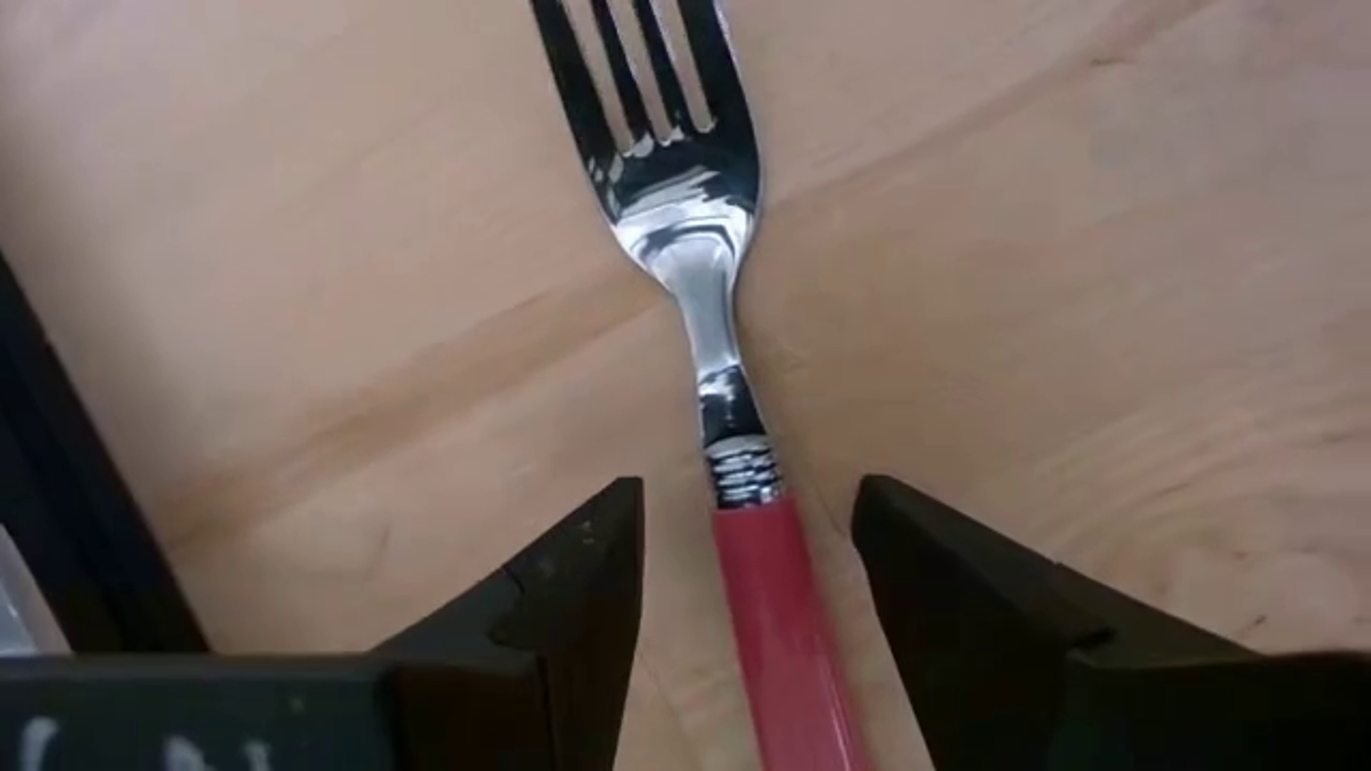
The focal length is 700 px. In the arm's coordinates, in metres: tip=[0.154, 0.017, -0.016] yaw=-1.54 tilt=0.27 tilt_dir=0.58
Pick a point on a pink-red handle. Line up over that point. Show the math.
Pink-red handle: pixel (776, 630)
Where the gripper would land: (755, 512)
Offset right in the picture ≈ 0.005 m
Offset up in the picture ≈ -0.014 m
Picture right, in the arm's axes = (cos(yaw), sin(yaw)) = (cos(-1.54), sin(-1.54)) = (0.031, -1.000)
Picture up, in the arm's axes = (-sin(yaw), cos(yaw)) = (1.000, 0.031)
Move = offset right × picture right + offset up × picture up = 0.005 × (0.031, -1.000) + (-0.014) × (1.000, 0.031) = (-0.014, -0.005) m
New position = tip + move = (0.154, 0.017) + (-0.014, -0.005) = (0.140, 0.012) m
Distance to move = √((-0.014)² + (-0.005)²) = 0.015 m
Lined up before moving (within 0.02 m)? 0.015 < 0.02, so yes
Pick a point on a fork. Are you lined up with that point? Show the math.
Fork: pixel (686, 193)
Where the gripper would land: (755, 512)
Offset right in the picture ≈ -0.009 m
Offset up in the picture ≈ 0.049 m
Picture right, in the arm's axes = (cos(yaw), sin(yaw)) = (cos(-1.54), sin(-1.54)) = (0.031, -1.000)
Picture up, in the arm's axes = (-sin(yaw), cos(yaw)) = (1.000, 0.031)
Move = offset right × picture right + offset up × picture up = -0.009 × (0.031, -1.000) + 0.049 × (1.000, 0.031) = (0.049, 0.011) m
New position = tip + move = (0.154, 0.017) + (0.049, 0.011) = (0.203, 0.028) m
Distance to move = √(0.049² + 0.011²) = 0.050 m
Lined up (within 0.02 m)? 0.050 ≥ 0.02, so no
